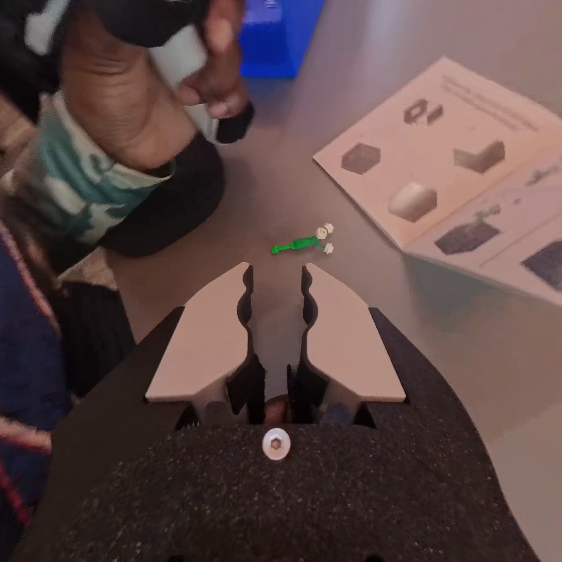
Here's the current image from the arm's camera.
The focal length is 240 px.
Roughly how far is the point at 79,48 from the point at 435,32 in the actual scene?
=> My estimate is 241 mm.
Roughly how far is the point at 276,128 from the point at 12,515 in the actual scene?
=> My estimate is 275 mm.
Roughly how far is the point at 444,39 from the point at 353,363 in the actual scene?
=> My estimate is 257 mm.
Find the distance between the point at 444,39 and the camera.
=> Maybe 180 mm.
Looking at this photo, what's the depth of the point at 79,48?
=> It's 100 mm away.
